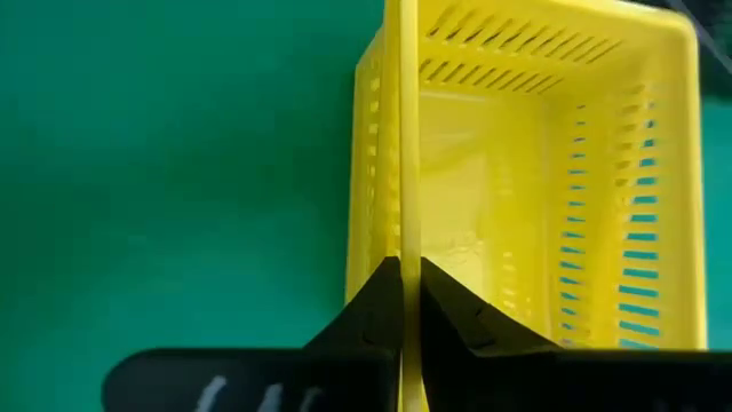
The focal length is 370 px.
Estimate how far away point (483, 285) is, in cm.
17.0
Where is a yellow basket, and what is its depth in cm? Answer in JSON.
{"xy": [527, 169], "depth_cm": 17.1}
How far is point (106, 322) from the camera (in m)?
0.130
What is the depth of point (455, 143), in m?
0.161
